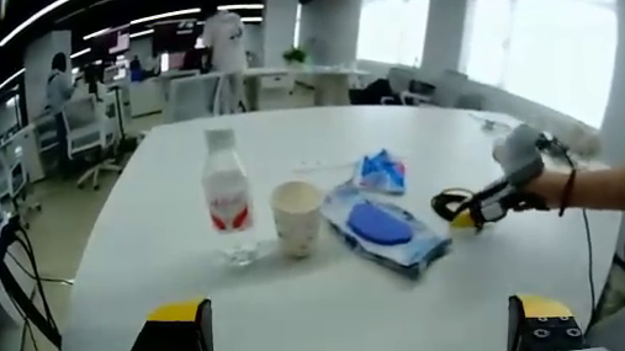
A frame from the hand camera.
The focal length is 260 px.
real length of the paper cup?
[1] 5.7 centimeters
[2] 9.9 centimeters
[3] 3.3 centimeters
2
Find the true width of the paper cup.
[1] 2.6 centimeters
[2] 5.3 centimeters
2
